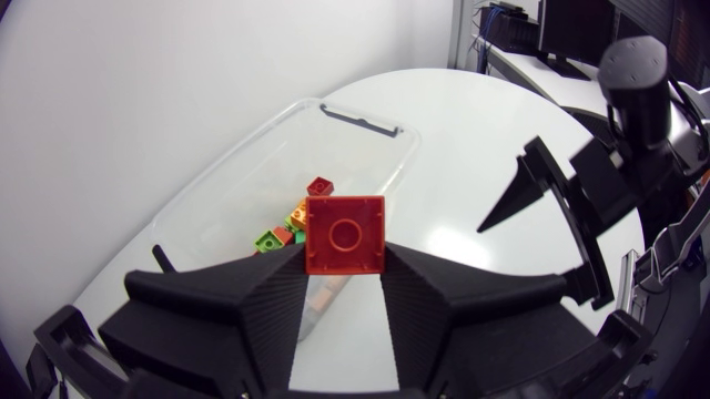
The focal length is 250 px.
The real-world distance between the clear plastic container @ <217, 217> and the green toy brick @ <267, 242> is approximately 3.3 inches.
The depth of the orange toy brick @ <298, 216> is 14.5 inches.
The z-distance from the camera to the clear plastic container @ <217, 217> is 11.2 inches.
